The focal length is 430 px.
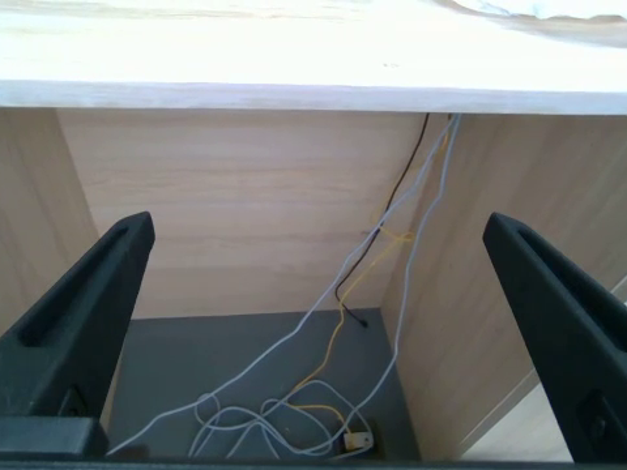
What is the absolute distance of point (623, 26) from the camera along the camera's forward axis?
0.398m

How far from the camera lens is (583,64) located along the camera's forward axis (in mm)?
352

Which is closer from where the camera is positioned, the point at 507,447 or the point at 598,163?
the point at 598,163

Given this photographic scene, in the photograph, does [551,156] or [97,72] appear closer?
[97,72]

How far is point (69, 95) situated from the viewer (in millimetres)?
267

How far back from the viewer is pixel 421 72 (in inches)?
12.35

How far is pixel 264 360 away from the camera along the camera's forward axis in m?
1.155

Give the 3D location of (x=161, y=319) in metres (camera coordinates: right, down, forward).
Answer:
(-0.432, 0.240, 1.198)

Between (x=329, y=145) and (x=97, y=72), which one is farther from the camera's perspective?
(x=329, y=145)

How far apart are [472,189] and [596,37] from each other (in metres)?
0.440

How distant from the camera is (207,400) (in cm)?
107.7

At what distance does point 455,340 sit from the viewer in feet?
2.936

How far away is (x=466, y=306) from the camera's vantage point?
0.847 metres

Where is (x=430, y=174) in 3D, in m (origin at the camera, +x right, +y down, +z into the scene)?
(0.246, -0.128, 0.944)

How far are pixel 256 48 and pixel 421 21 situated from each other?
15.2 cm

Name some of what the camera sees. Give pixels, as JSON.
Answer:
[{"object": "cables", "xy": [306, 392]}]

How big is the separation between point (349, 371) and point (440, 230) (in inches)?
18.69

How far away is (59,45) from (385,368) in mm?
1084
